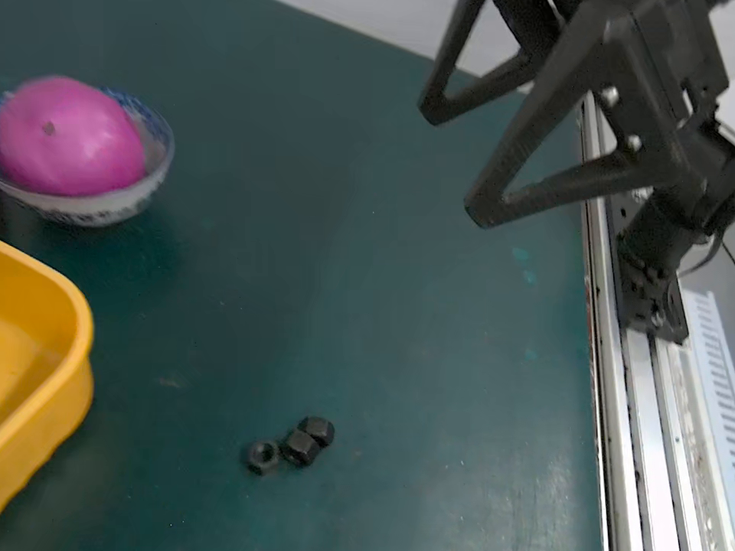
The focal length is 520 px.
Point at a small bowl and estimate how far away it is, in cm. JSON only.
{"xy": [96, 208], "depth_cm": 33.3}
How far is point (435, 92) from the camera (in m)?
0.242
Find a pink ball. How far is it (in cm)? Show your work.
Location: (66, 141)
Edges: (67, 78), (67, 195)
Size in the image = 195 - 78 = 117 px
Actual size: about 7.5 cm
Depth = focal length * actual size / size in the image = 520 * 7.5 / 117 = 33.3 cm
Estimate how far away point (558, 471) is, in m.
0.373
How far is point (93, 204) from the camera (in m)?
0.328
